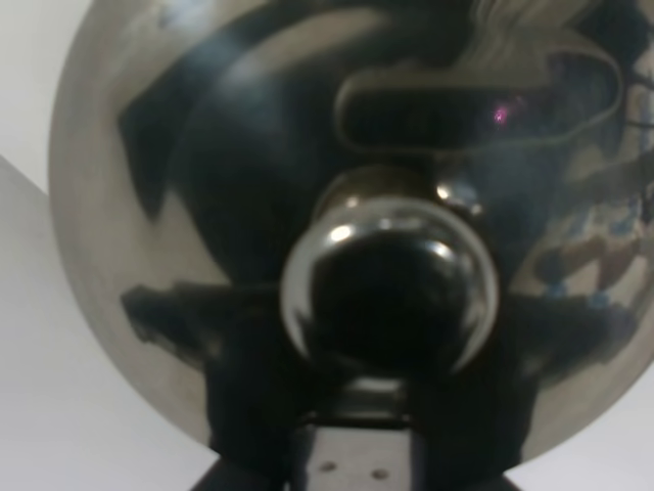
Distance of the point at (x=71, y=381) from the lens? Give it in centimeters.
36.4 cm
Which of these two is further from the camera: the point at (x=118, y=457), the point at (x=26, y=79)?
the point at (x=118, y=457)
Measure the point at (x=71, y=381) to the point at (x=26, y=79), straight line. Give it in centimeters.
17.4 cm
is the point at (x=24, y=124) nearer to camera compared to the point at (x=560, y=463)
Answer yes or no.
yes
